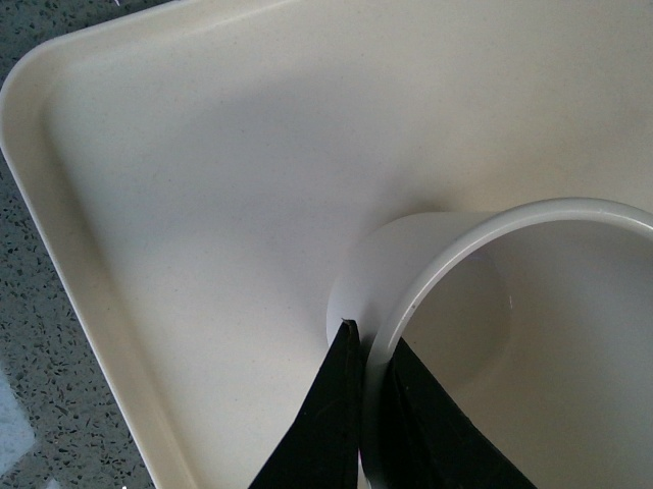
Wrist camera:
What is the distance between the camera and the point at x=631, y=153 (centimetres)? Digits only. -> 18.8
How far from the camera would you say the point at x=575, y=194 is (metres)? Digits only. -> 0.186
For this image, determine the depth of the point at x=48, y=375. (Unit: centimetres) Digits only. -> 16.3
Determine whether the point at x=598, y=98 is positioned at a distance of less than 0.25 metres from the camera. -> yep
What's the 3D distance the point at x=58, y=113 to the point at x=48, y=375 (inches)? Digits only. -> 4.1
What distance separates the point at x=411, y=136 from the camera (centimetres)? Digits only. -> 17.6
